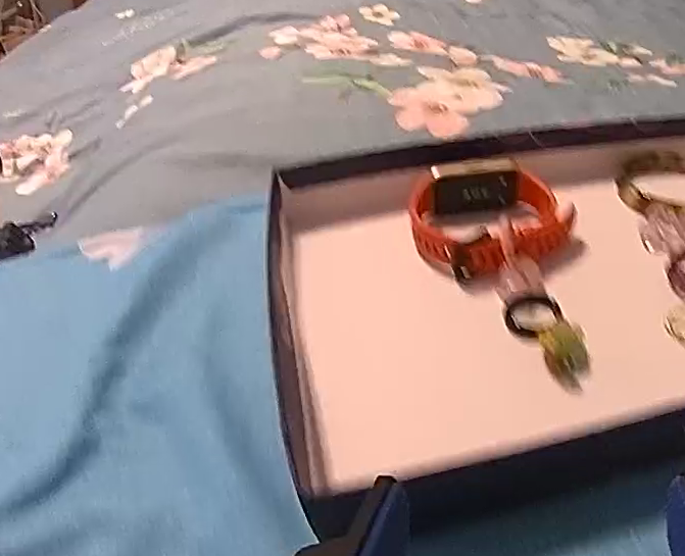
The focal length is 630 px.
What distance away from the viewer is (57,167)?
2.329ft

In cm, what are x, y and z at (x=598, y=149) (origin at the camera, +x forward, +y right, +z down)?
(30.5, 13.1, -7.0)

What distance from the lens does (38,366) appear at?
0.254 meters

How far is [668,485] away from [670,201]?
0.514 ft

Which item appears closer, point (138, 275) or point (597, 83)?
point (138, 275)

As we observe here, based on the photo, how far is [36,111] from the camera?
88.7 centimetres

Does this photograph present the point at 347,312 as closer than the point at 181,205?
Yes

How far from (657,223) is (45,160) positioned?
736 millimetres

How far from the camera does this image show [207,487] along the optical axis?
19.3 cm

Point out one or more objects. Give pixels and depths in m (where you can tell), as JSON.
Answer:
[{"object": "dark blue tray", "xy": [632, 432], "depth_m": 0.154}, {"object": "gold bangle", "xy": [678, 182]}, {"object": "orange watch", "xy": [494, 228]}]

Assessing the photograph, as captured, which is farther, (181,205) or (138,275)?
(181,205)

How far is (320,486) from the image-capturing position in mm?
185

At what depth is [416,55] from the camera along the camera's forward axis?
0.674 metres

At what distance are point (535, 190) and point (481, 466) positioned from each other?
0.537 ft

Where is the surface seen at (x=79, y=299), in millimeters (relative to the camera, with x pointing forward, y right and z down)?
(289, -131, 8)

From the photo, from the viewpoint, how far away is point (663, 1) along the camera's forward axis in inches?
38.72

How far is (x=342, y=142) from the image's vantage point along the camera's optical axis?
1.659 ft

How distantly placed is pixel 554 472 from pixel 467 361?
6.7 centimetres
